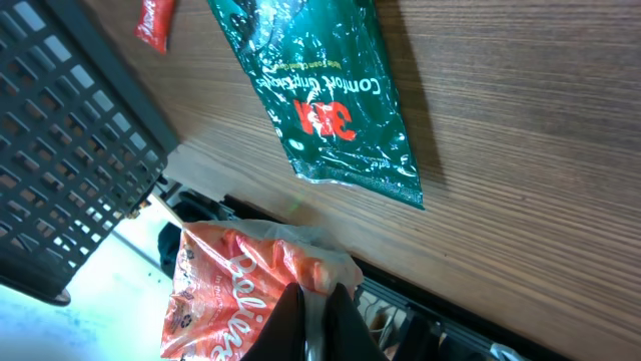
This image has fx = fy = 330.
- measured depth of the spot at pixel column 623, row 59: 122 millimetres
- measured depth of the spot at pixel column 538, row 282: 252 millimetres
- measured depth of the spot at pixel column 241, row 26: 214 millimetres
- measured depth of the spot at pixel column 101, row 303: 2415 millimetres
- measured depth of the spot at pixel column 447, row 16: 147 millimetres
